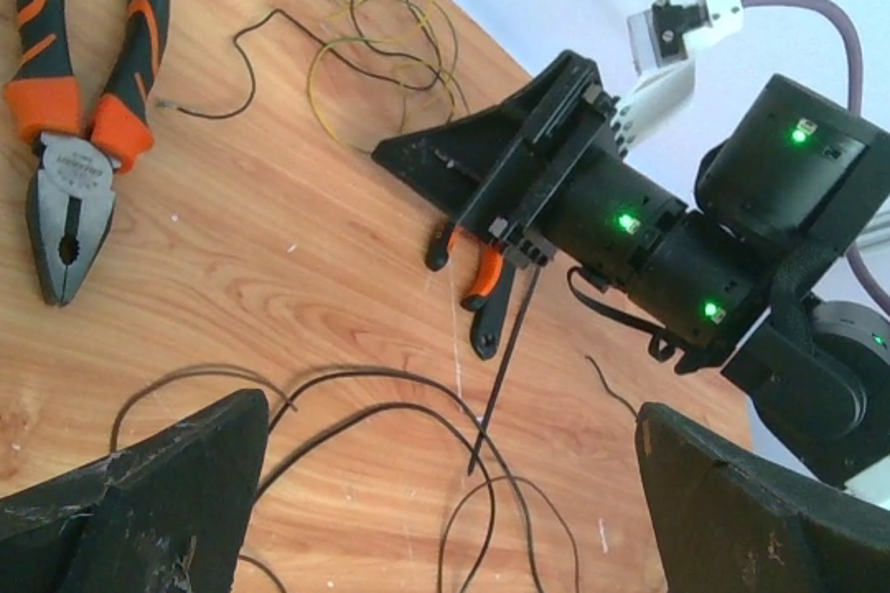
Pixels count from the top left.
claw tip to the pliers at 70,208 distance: 189 mm
